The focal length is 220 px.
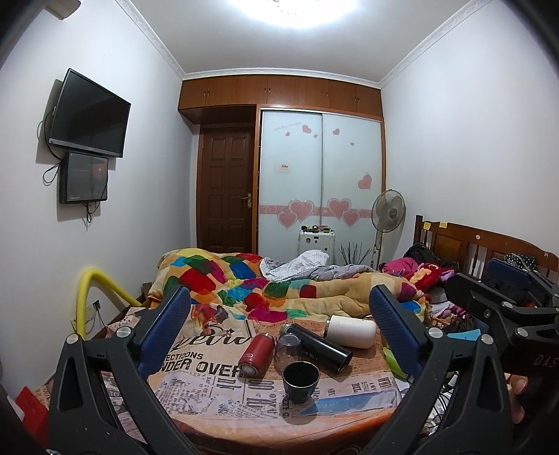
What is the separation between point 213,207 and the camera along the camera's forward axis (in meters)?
2.957

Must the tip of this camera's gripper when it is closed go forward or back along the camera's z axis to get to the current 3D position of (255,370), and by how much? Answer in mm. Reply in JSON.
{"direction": "forward", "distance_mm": 268}

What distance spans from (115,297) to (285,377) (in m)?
1.536

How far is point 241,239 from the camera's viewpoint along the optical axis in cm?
300.8

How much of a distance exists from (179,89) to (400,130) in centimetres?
263.9

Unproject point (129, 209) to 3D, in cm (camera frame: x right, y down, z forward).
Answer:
(-125.5, -13.3, 147.7)

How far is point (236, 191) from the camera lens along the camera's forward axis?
2928 millimetres

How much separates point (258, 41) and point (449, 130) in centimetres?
187.4

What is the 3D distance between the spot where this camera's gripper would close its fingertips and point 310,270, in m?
1.014

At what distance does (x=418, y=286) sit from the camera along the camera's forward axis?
1017 mm

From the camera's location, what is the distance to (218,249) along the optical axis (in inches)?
119.47

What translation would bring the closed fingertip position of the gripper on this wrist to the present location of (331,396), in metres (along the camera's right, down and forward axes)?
(0.113, 0.335, 0.219)

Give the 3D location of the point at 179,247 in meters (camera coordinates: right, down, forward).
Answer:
(-1.308, 0.280, 2.578)

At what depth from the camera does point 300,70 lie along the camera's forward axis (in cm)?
209.1

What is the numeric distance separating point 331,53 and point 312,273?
2.136m

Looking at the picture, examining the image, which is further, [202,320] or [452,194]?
[452,194]

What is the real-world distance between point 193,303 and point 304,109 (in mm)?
2271

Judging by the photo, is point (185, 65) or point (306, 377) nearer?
point (306, 377)

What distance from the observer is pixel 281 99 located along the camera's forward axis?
2.185 meters

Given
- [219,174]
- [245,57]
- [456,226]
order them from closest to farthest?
[456,226]
[245,57]
[219,174]

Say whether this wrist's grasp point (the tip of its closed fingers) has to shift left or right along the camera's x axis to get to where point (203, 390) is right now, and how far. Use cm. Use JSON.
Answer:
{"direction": "left", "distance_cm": 17.0}

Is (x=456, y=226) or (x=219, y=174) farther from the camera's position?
(x=219, y=174)

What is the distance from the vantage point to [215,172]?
9.503 feet

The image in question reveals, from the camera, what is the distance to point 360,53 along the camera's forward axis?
5.070 feet

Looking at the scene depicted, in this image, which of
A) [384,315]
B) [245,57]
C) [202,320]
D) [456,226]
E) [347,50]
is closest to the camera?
[384,315]

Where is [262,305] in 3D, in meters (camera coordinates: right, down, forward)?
(-0.073, 0.333, 0.862)

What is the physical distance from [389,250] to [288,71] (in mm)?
2431
